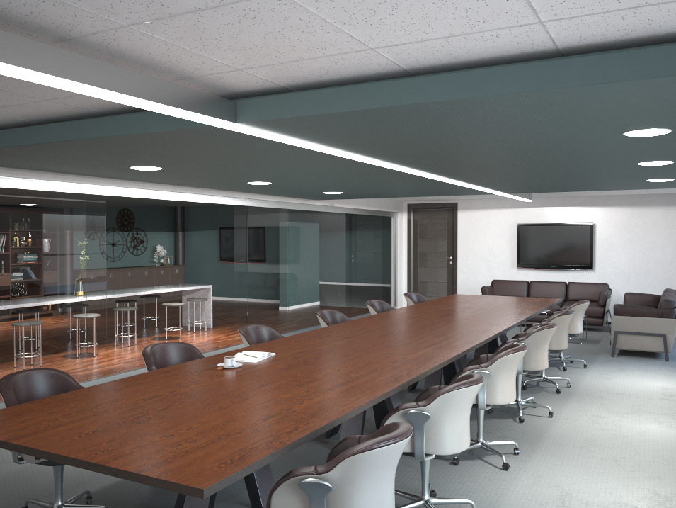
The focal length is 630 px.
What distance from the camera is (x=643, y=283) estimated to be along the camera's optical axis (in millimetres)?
10577

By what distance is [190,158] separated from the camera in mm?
4528

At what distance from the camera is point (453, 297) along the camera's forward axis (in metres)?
7.88

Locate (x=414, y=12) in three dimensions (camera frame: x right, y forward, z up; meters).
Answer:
(0.25, 2.04, 0.79)

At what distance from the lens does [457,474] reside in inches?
153

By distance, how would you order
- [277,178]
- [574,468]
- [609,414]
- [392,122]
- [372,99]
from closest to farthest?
[372,99] < [392,122] < [574,468] < [609,414] < [277,178]

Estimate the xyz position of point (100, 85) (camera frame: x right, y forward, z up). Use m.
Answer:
(-0.91, 2.40, 0.65)

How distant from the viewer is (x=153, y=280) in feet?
46.5

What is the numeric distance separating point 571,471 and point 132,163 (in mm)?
3782

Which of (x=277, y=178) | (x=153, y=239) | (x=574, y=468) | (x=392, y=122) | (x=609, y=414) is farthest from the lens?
(x=153, y=239)

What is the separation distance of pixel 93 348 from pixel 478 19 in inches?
203

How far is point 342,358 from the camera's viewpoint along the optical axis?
3936mm

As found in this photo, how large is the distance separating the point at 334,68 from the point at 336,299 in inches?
308

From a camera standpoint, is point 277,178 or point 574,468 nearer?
point 574,468

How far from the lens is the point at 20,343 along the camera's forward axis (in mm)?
5391

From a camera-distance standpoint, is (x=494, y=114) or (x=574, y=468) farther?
(x=574, y=468)

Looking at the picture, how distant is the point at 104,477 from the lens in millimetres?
3848

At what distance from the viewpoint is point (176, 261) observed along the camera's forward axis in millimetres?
15209

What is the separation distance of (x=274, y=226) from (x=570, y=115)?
6141 mm

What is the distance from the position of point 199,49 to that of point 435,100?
0.98 m

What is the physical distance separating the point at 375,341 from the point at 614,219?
306 inches

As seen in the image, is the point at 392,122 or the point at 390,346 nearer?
the point at 392,122

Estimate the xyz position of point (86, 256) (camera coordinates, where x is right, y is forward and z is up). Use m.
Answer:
(-2.39, 5.98, -0.02)
